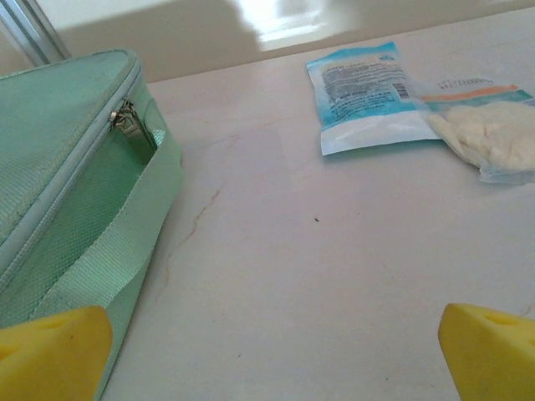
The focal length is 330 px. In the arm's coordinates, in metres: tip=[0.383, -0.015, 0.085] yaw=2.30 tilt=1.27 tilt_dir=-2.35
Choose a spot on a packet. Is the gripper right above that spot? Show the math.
Packet: at (364, 102)
Where the gripper would land: (304, 396)
Gap right in the image ~ 0.065 m
Gap up in the image ~ 0.196 m
Image right, in the arm's axes = (cos(yaw), sin(yaw)) = (cos(2.30), sin(2.30)) = (-0.666, 0.746)
Image up, in the arm's axes = (-sin(yaw), cos(yaw)) = (-0.746, -0.666)
Move = gap right * image right + gap up * image up = 0.065 * (-0.666, 0.746) + 0.196 * (-0.746, -0.666) = (-0.190, -0.082) m
Goal = tip + move = (0.383, -0.015) + (-0.190, -0.082) = (0.193, -0.097) m
Length of the move = sqrt((-0.190)**2 + (-0.082)**2) = 0.207 m
Lined up (within 0.02 m)? 0.207 >= 0.02, so no
